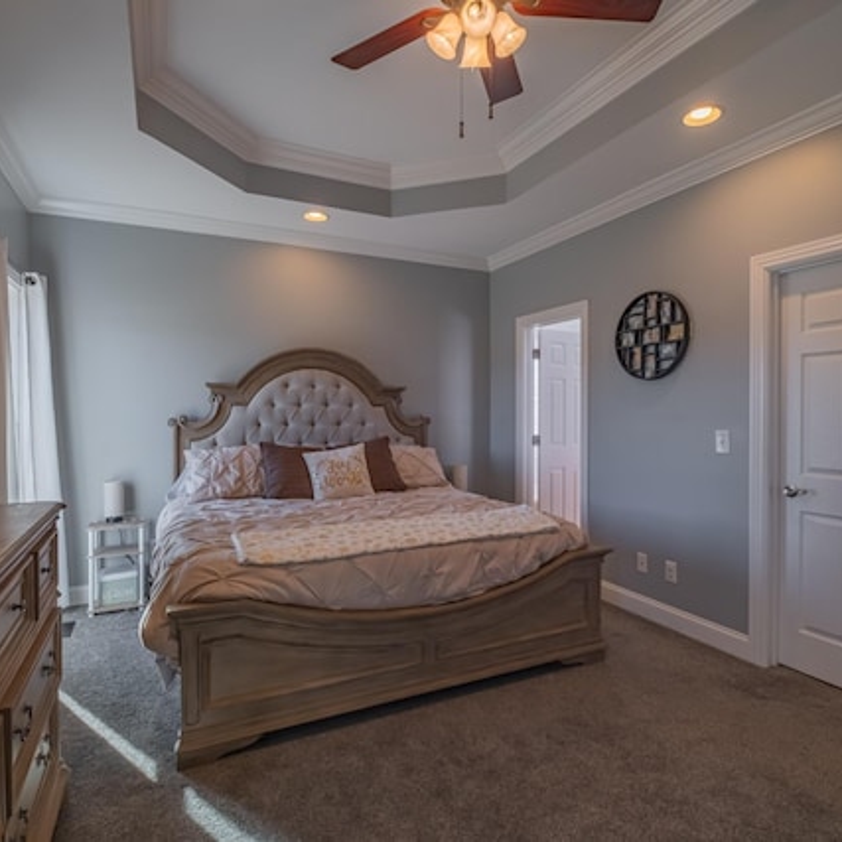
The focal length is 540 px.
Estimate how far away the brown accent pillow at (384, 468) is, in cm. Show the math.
Edges: (374, 438), (393, 492)
Actual size ≈ 39.4 cm
Size in the image = √((393 − 374)² + (492 − 438)²) = 57 px
Distance from the camera = focal length × actual size ÷ size in the image = 540 × 39.4 ÷ 57 = 373.3 cm
